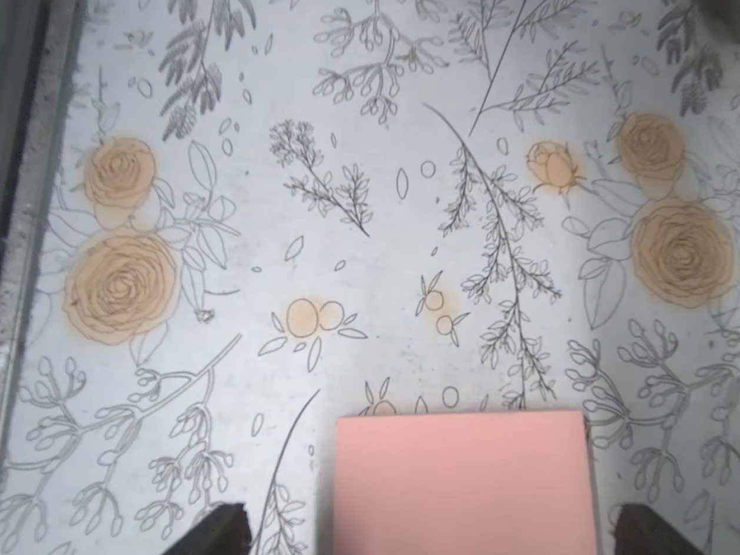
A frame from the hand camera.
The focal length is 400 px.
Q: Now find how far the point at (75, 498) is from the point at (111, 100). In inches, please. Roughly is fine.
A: 5
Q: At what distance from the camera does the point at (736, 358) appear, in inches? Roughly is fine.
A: 5
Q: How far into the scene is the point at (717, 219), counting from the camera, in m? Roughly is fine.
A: 0.13
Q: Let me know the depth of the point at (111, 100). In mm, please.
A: 178
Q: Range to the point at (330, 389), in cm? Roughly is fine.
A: 14
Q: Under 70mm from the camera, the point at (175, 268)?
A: no
